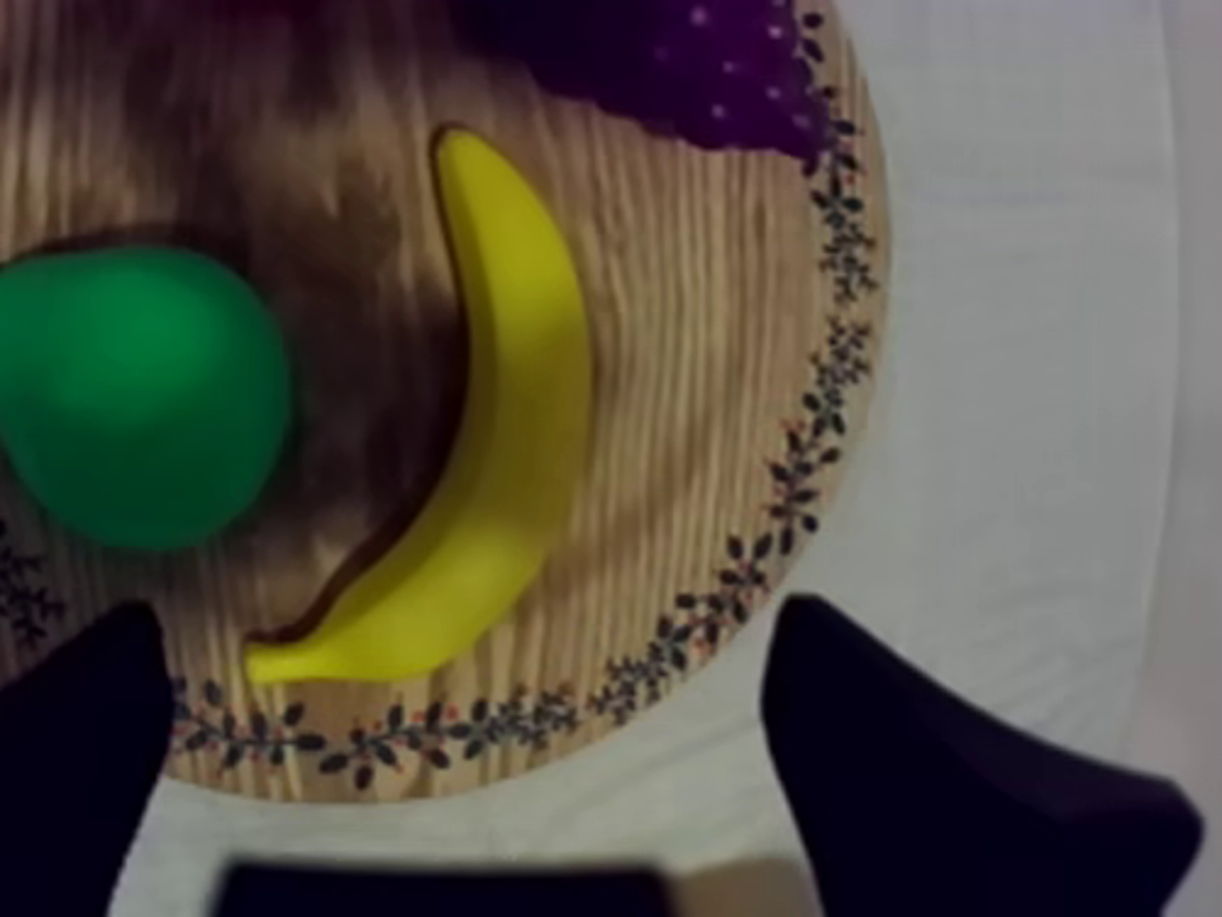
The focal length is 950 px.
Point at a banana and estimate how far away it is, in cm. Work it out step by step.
Position in the image: (515, 415)
Opposite edges: (371, 680), (548, 207)
Apparent size = √((548 − 371)² + (680 − 207)²) = 505 px
Physical size ≈ 12.3 cm
Depth = focal length × physical size / apparent size = 950 × 12.3 / 505 = 23.1 cm
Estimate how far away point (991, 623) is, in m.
0.348
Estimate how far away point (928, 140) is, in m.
0.286
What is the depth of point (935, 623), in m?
0.335
